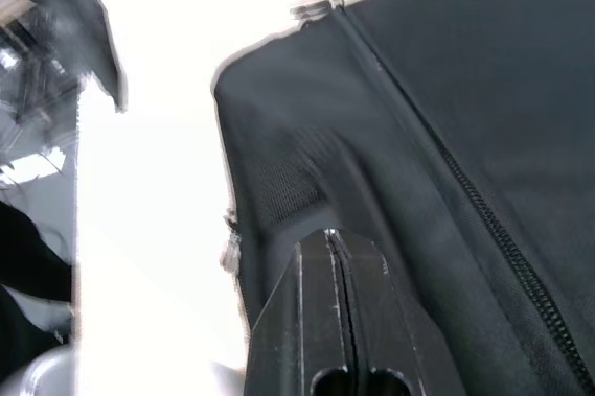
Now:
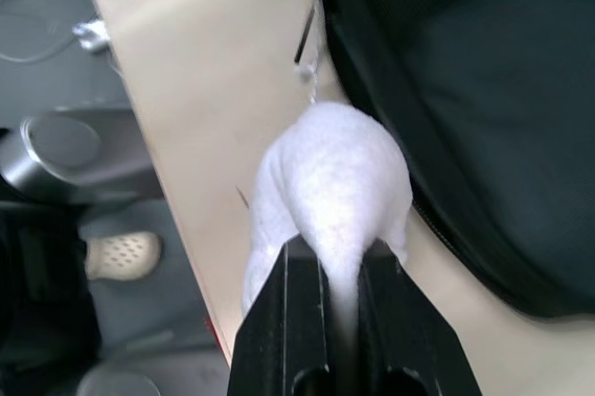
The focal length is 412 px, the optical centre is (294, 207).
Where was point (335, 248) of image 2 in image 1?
moved
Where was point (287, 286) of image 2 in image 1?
on the gripper
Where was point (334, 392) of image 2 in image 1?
on the gripper
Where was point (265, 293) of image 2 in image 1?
on the gripper
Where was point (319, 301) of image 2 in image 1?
on the gripper
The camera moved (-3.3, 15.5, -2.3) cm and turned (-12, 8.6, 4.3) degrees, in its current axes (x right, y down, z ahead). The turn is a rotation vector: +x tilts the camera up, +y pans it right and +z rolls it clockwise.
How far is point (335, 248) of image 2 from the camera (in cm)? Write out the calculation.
Same point in image 1: it moved, so can't triangulate
Estimated depth: about 7.4 cm
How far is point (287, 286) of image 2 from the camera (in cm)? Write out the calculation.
Same point in image 1: it moves with the camera, so can't triangulate
Estimated depth: about 6.9 cm
